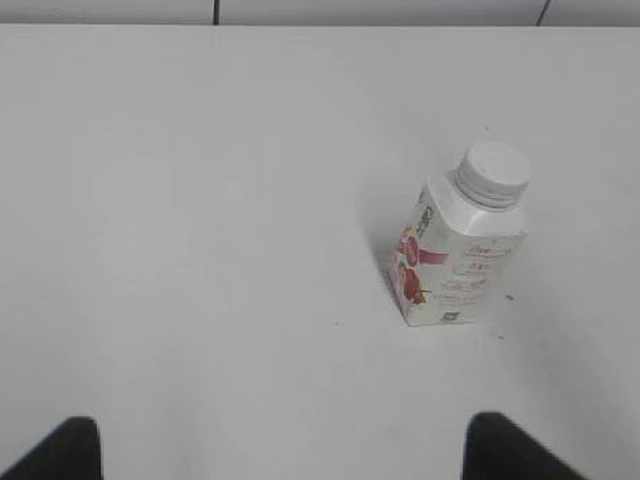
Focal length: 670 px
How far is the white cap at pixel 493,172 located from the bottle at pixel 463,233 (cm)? 3.6 cm
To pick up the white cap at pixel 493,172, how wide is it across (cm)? 3.4 cm
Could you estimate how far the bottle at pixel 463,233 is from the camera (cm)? 36.2 cm
